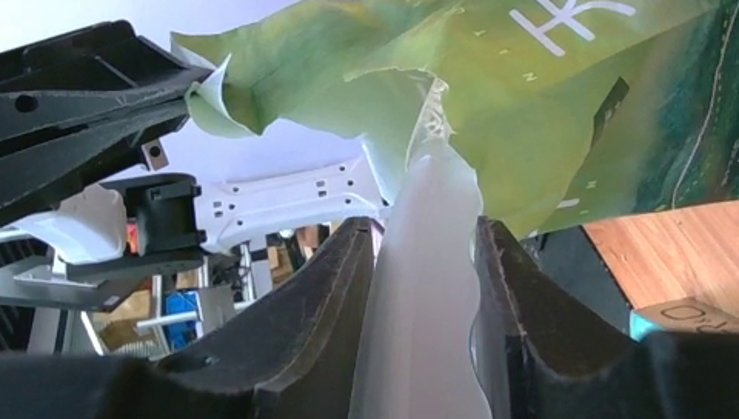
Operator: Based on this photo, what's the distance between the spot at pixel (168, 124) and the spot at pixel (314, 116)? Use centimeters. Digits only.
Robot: 13
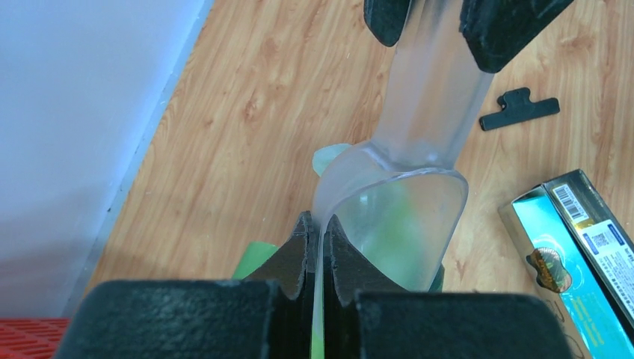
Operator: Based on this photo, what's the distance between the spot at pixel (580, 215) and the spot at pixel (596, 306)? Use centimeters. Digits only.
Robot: 10
